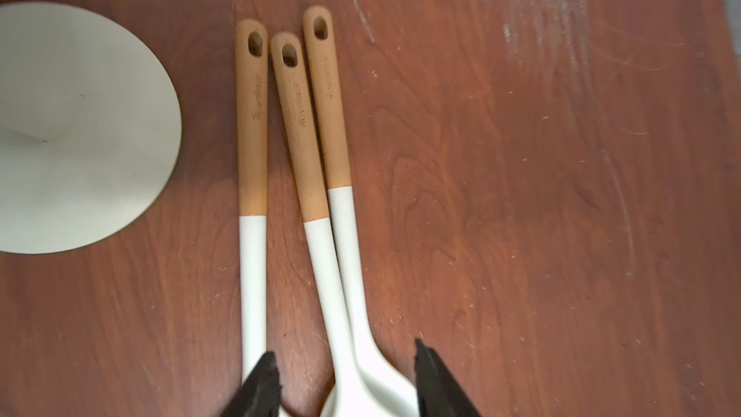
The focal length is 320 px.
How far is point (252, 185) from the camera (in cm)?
21.4
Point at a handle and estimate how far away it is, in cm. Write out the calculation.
Pixel: (286, 46)
Opposite edges: (282, 32), (317, 219)
Span in the image = √((317 − 282)² + (219 − 32)²) = 190 px
Real span ≈ 12.4 cm
Distance from the camera = focal length × real span ÷ span in the image = 320 × 12.4 ÷ 190 = 20.9 cm
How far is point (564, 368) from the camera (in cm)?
27.5
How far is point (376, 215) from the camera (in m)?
0.245
